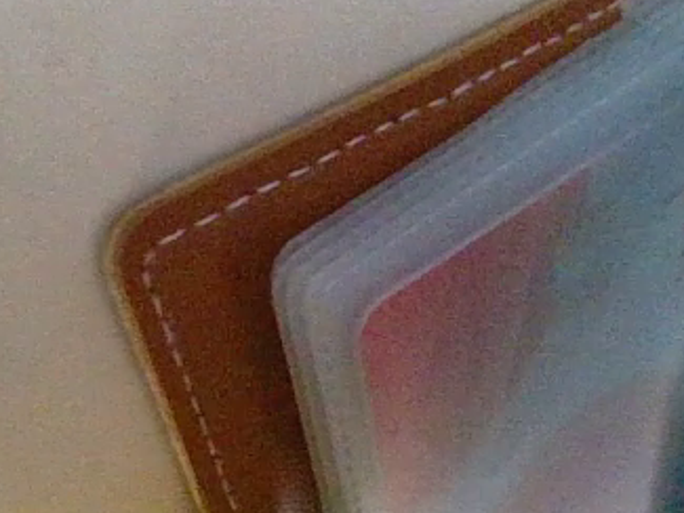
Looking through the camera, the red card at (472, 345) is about 93 millimetres away.
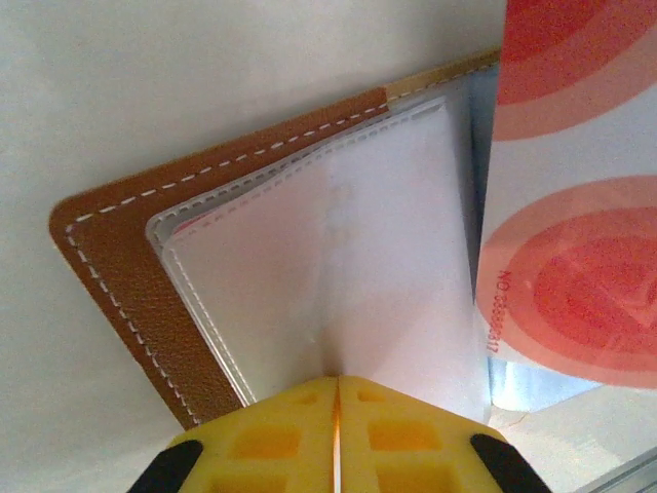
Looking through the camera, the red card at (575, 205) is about 67 millimetres away.
